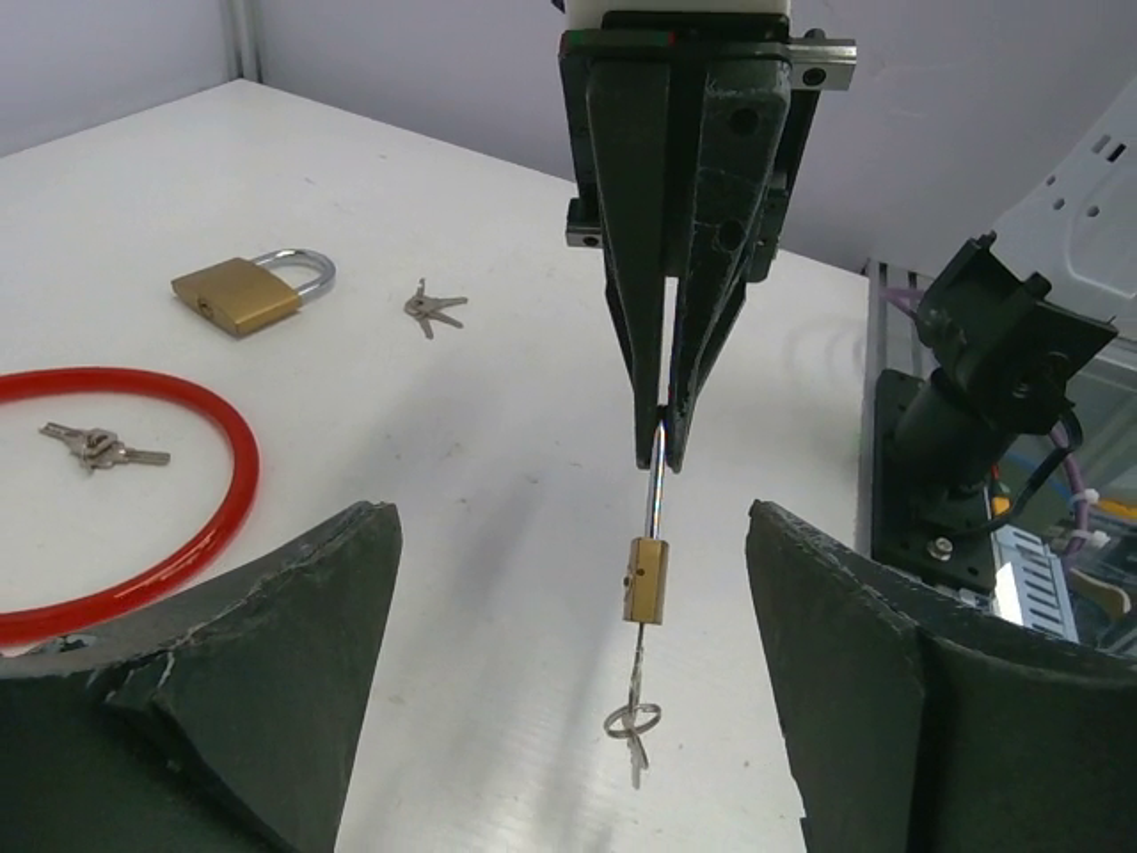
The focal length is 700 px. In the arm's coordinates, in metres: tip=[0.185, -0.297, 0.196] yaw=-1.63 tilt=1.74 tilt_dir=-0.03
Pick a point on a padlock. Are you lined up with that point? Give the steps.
Padlock: at (235, 294)
Going straight down, the gripper lands at: (497, 829)
Offset right in the picture ≈ -0.202 m
Offset up in the picture ≈ 0.298 m
Picture right, in the arm's axes = (cos(yaw), sin(yaw)) = (cos(-1.63), sin(-1.63)) = (-0.059, -0.998)
Picture up, in the arm's axes = (-sin(yaw), cos(yaw)) = (0.998, -0.059)
Move = offset right × picture right + offset up × picture up = -0.202 × (-0.059, -0.998) + 0.298 × (0.998, -0.059) = (0.309, 0.184) m
Goal = tip + move = (0.185, -0.297) + (0.309, 0.184) = (0.494, -0.113) m
Length of the move = √(0.309² + 0.184²) = 0.360 m
Lined up (within 0.02 m)? 0.360 ≥ 0.02, so no
